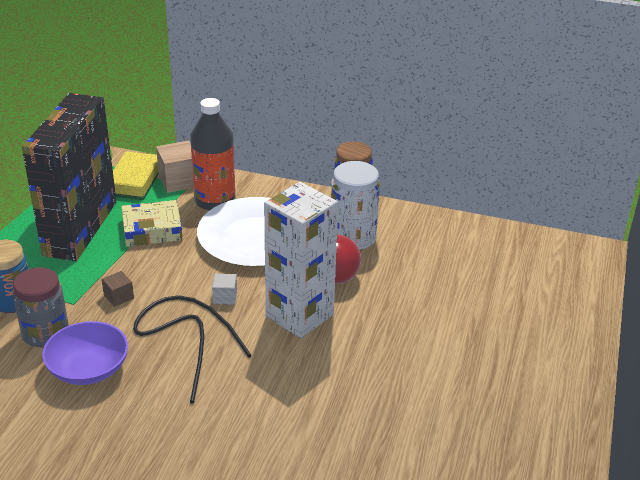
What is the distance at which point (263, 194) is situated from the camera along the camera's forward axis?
1.70m

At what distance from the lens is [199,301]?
1.46m

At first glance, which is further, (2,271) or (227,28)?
(227,28)

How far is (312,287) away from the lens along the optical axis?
4.498ft

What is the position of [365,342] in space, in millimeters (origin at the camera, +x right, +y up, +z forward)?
(65, -145, 1404)

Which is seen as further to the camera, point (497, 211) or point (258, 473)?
point (497, 211)

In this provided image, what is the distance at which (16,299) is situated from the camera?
4.393 ft

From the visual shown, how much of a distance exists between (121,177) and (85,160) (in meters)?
0.17

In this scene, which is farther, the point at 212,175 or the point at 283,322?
the point at 212,175

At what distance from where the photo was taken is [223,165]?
5.276ft

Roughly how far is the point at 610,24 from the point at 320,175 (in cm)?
67.3

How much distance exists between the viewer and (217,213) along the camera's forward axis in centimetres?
162.4

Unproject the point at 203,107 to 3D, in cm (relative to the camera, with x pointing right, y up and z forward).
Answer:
(-18.4, 20.9, 156.3)

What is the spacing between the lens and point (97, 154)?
5.094ft

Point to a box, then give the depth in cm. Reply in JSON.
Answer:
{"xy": [70, 175], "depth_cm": 146.4}

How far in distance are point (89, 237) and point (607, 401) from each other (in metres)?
0.82

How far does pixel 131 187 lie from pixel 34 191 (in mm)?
219

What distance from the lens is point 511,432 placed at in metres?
1.27
